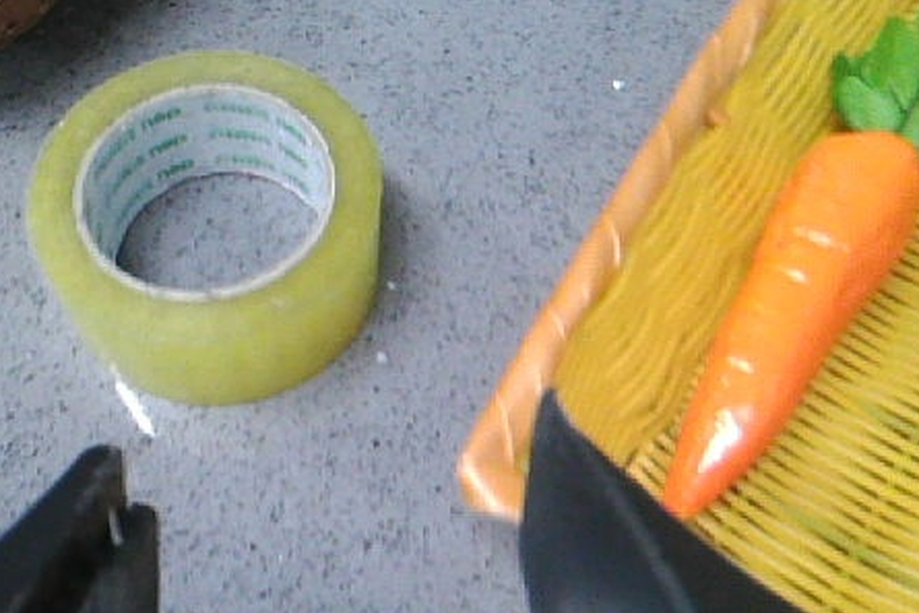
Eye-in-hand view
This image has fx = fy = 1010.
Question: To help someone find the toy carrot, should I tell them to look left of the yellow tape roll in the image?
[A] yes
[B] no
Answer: B

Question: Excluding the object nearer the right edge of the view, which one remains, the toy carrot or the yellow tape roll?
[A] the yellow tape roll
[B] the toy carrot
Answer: A

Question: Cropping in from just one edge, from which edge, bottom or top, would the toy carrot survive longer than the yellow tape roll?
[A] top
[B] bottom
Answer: A

